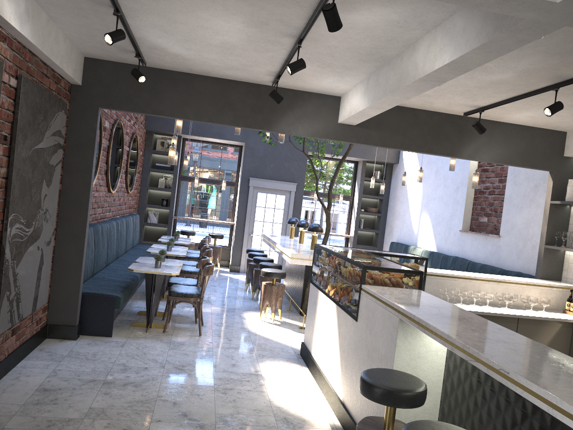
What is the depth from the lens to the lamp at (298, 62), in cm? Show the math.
Opposite edges: (301, 45), (287, 71)
True size across the line of sight ≈ 22.8 cm
Apparent size = √((301 − 287)² + (71 − 45)²) = 30 px
Focal length ≈ 500 px
Distance from the camera = focal length × true size / apparent size = 500 × 22.8 / 30 = 380.0 cm
